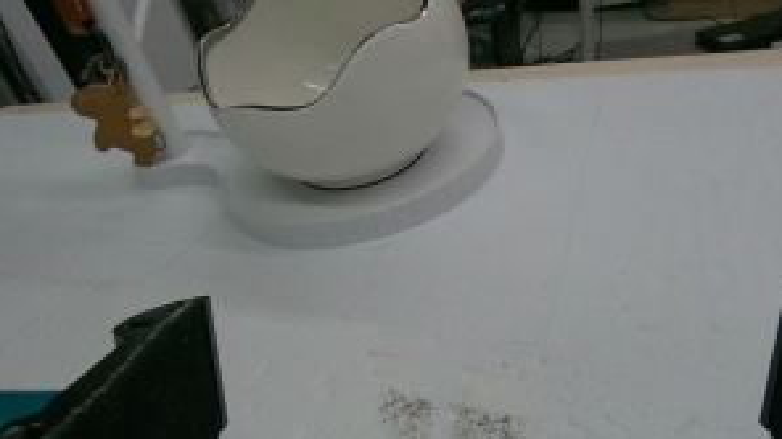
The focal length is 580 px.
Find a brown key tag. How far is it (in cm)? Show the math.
Pixel: (128, 133)
Endpoints: (92, 136), (139, 106)
Span in pixels = sqrt((139 - 92)**2 + (136 - 106)**2) = 56 px
Real span ~ 3.6 cm
Distance = focal length * real span / span in pixels = 580 * 3.6 / 56 = 37.3 cm
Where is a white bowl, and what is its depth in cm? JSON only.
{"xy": [342, 35], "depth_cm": 33.2}
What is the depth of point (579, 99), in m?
0.36
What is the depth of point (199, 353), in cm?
9.1
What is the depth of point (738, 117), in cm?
30.7
